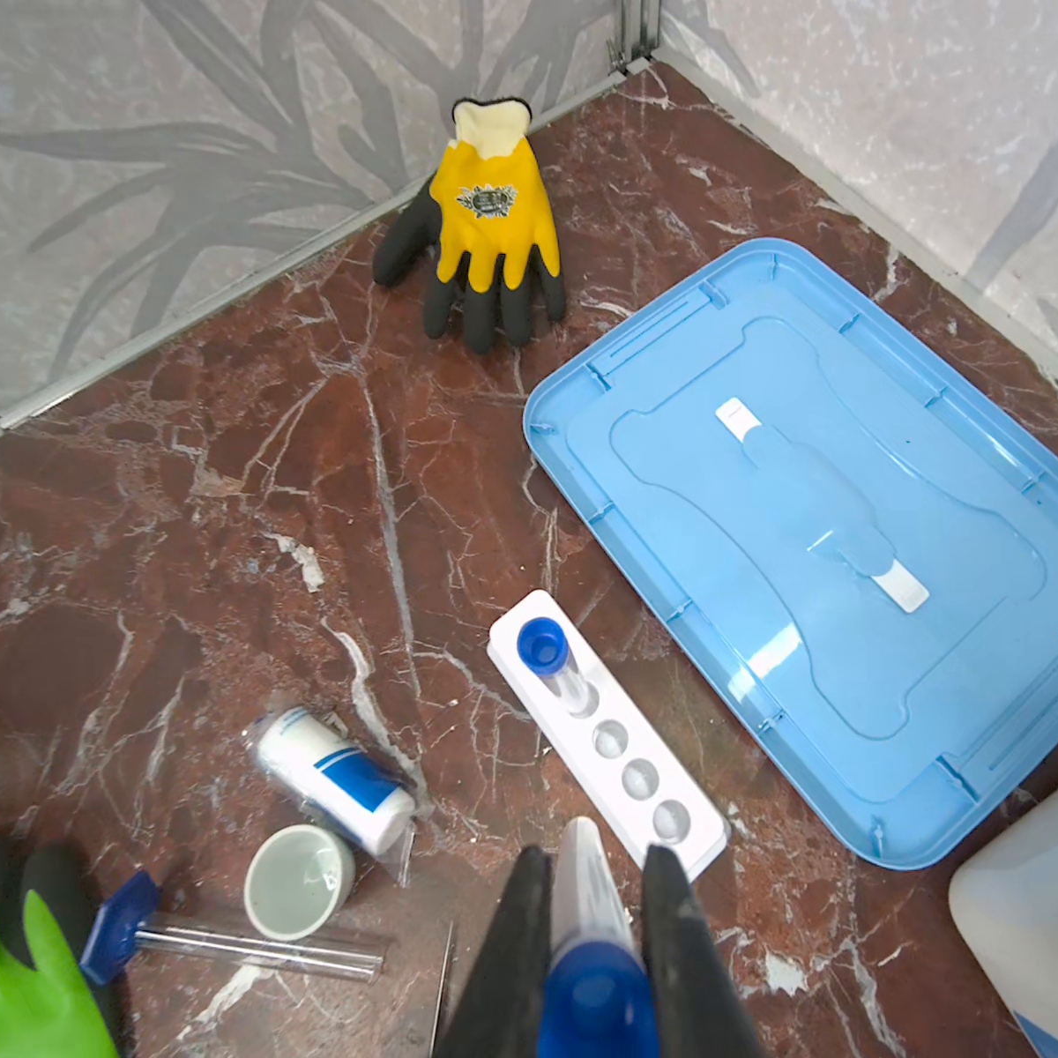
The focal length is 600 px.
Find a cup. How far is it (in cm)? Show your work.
Position in the image: (302, 865)
Opposite edges: (260, 848), (330, 913)
Apparent size = √((330 - 260)² + (913 - 848)²) = 96 px
Real size ≈ 4.5 cm
Distance = focal length × real size / apparent size = 600 × 4.5 / 96 = 28.1 cm
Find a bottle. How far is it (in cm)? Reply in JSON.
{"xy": [596, 1016], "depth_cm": 7.2}
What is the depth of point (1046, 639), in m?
0.33
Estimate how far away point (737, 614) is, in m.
0.35
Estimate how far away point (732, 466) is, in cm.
38.3
